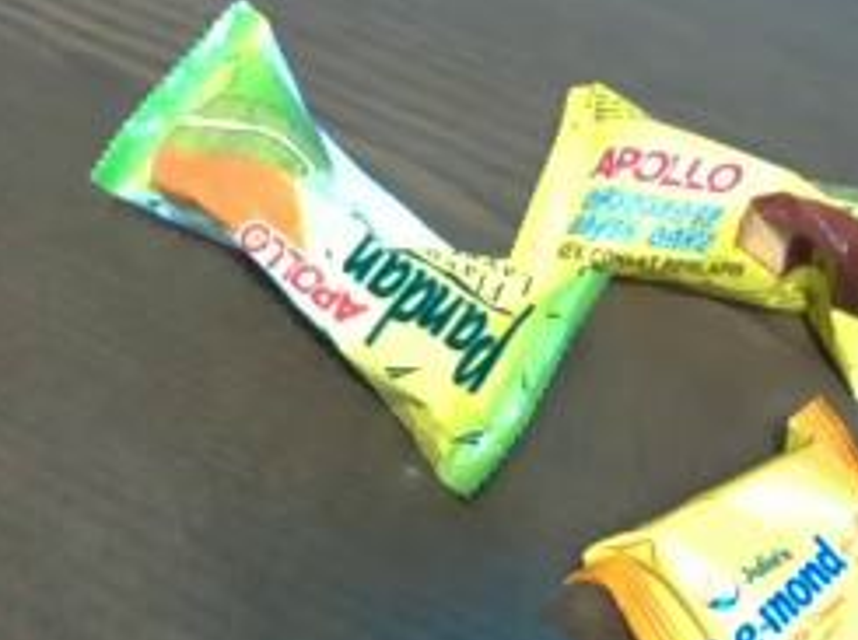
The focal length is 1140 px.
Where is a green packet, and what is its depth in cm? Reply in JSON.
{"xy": [450, 323], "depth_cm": 24.0}
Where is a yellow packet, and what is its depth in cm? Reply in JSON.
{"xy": [793, 592], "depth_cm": 21.8}
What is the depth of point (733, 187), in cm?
27.6
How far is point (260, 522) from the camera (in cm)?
23.9
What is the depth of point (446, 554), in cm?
24.2
